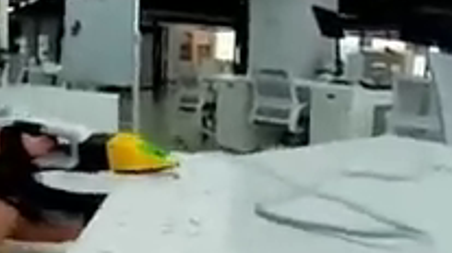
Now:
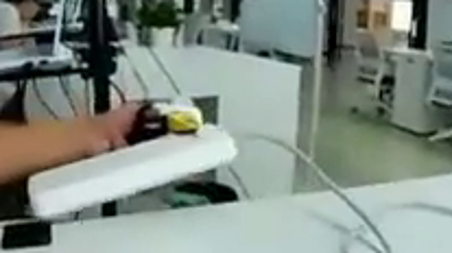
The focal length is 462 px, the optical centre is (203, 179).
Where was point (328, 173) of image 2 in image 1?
hidden
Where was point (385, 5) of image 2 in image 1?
[208, 37]
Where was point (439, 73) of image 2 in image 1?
[259, 93]
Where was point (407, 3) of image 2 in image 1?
[230, 33]
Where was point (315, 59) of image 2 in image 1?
[133, 88]
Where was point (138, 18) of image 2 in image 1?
out of view
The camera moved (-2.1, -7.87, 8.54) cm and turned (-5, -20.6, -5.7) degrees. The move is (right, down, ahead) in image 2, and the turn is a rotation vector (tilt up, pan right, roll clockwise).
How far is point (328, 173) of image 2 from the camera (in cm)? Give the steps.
Match in image 1: hidden, so can't triangulate
Estimated depth ≈ 294.5 cm
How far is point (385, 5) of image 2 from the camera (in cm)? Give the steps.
Match in image 1: (208, 37)
Lens distortion: too large to triangulate
Estimated depth ≈ 489.6 cm
